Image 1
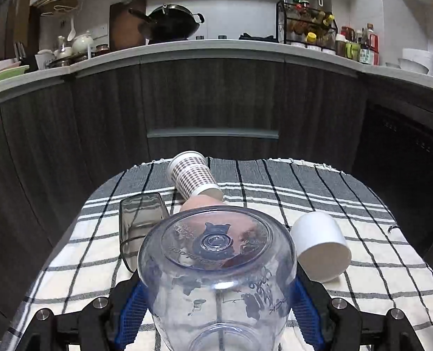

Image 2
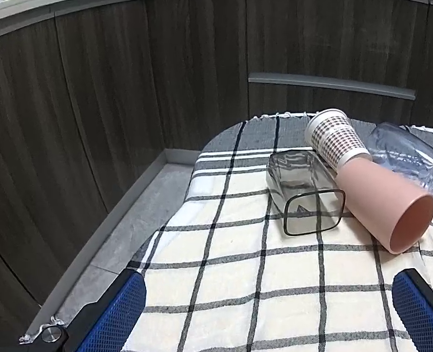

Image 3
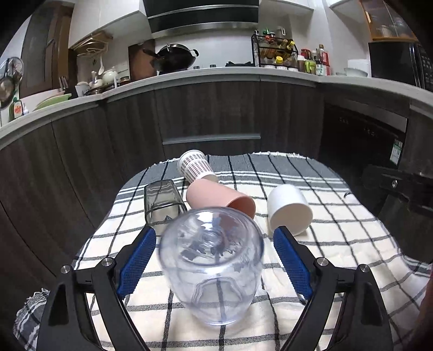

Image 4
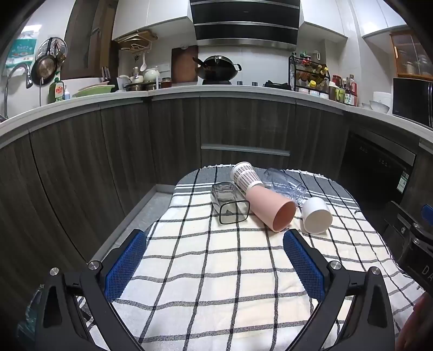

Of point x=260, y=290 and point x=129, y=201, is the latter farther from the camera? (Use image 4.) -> yes
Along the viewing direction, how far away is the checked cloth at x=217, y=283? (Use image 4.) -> 23 cm
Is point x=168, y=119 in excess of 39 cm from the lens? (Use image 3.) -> yes
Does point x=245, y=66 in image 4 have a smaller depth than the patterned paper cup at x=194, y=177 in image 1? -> no
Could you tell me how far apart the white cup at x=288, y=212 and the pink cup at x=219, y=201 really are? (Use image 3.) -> 10 cm
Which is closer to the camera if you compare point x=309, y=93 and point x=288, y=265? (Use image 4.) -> point x=288, y=265
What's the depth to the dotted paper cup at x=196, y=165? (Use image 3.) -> 35 cm
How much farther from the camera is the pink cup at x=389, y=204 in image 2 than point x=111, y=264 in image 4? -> 18 cm
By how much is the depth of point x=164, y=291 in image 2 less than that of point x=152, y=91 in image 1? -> 59 cm
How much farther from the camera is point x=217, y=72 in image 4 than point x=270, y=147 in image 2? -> 54 cm
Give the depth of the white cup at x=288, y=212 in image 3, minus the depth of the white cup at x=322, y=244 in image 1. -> 3 cm
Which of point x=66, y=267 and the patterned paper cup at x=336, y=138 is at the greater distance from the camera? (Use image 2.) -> point x=66, y=267
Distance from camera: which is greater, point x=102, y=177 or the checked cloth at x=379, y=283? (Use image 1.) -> point x=102, y=177
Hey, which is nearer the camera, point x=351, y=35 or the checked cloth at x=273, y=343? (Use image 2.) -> the checked cloth at x=273, y=343
